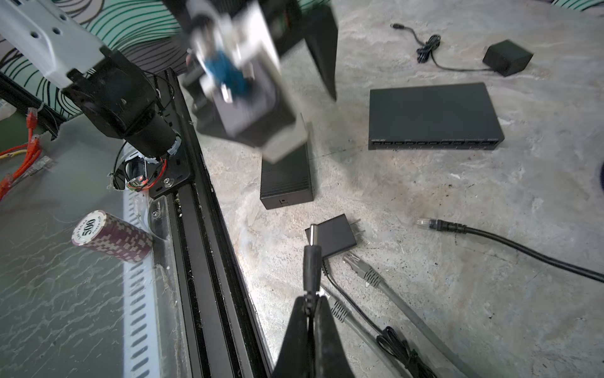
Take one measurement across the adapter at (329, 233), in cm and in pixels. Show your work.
True size ≈ 3.6 cm
Opposite edges: (325, 221), (336, 254)
Size in the image = √((336 − 325)² + (254 − 221)²) = 35 px
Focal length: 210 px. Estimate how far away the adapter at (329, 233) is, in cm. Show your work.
Depth = focal length × true size / size in the image = 210 × 3.6 / 35 = 21.6 cm
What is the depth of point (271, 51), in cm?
11.3
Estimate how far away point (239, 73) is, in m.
0.106
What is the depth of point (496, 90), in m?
0.328
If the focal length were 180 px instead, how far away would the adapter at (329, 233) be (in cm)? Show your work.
Depth = focal length × true size / size in the image = 180 × 3.6 / 35 = 18.5 cm
